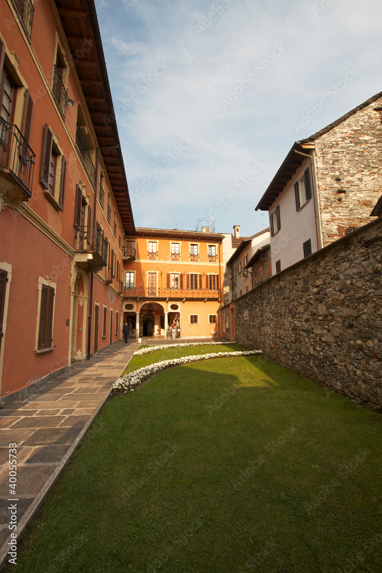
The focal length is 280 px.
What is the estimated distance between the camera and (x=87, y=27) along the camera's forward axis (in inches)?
319

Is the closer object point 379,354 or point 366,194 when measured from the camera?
point 379,354

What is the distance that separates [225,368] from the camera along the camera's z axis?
9031mm

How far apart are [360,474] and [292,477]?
731 mm

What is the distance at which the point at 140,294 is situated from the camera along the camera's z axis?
2819cm

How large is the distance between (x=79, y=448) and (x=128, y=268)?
25.6m

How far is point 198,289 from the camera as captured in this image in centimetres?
2895

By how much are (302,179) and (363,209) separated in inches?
125

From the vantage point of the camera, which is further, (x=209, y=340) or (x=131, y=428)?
(x=209, y=340)

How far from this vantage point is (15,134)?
5.26m

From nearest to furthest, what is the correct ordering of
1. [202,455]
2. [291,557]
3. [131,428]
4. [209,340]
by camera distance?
1. [291,557]
2. [202,455]
3. [131,428]
4. [209,340]

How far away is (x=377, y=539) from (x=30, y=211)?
23.6ft

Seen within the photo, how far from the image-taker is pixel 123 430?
4137 mm

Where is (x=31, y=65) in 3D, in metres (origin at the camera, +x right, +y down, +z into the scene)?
(-3.52, -4.87, 6.09)

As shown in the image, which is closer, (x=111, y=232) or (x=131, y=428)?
(x=131, y=428)

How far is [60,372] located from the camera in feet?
26.9

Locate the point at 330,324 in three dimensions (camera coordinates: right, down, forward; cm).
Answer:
(306, 83, 605)

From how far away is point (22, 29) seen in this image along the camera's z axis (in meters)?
5.59

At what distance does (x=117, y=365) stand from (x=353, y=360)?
7508 millimetres

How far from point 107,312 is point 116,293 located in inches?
191

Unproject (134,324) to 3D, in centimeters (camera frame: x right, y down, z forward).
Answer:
(-615, 411, 3034)

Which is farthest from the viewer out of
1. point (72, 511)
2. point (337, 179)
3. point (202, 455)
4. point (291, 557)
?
point (337, 179)

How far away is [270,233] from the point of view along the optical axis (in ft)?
58.7
